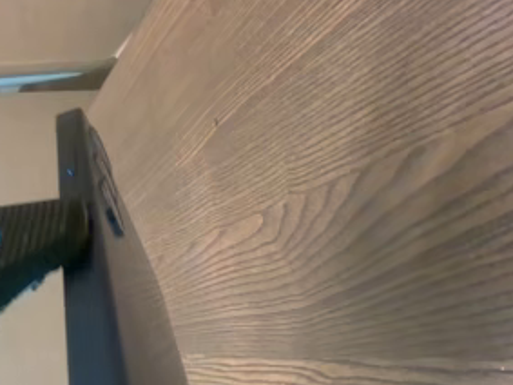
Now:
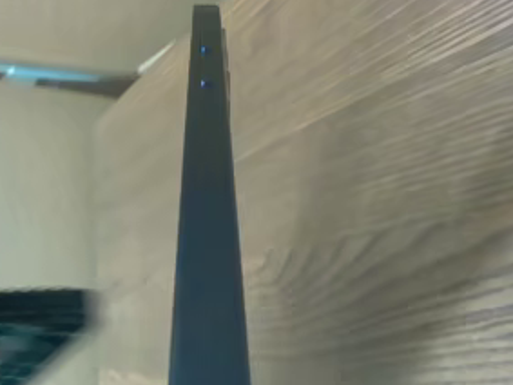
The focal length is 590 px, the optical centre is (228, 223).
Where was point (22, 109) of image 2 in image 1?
[11, 118]
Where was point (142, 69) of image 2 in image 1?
[117, 55]
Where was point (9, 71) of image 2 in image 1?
out of view
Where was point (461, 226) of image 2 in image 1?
[439, 146]
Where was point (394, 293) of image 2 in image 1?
[388, 227]
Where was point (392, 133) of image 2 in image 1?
[357, 66]
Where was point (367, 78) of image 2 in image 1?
[323, 16]
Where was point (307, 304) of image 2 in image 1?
[309, 254]
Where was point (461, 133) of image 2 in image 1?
[422, 51]
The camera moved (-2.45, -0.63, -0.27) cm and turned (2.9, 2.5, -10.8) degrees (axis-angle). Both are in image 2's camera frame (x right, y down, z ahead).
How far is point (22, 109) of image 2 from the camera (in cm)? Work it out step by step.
Same point in image 1: (11, 118)
Lens distortion: small
Corrected for the turn = (11, 118) rotated by (-2.9, -2.5, 10.8) degrees = (5, 106)
Parallax in x = 5 − 22 = -17 px
Pixels from centre = 5 − 228 = -223 px
Depth = (focal length × move right − pixels from centre × move ahead) / parallax = (590 × (-2.45) − (-223) × (-0.27)) / (-17) = (-1445.5 − 60.21) / (-17) = -1505.71 / (-17) = 88.6 cm
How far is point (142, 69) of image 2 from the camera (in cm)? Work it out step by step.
Same point in image 1: (117, 55)
Lens distortion: small
Corrected for the turn = (117, 55) rotated by (-2.9, -2.5, 10.8) degrees = (123, 65)
Parallax in x = 123 − 142 = -19 px
Pixels from centre = 123 − 228 = -105 px
Depth = (focal length × move right − pixels from centre × move ahead) / parallax = (590 × (-2.45) − (-105) × (-0.27)) / (-19) = (-1445.5 − 28.35) / (-19) = -1473.85 / (-19) = 77.6 cm
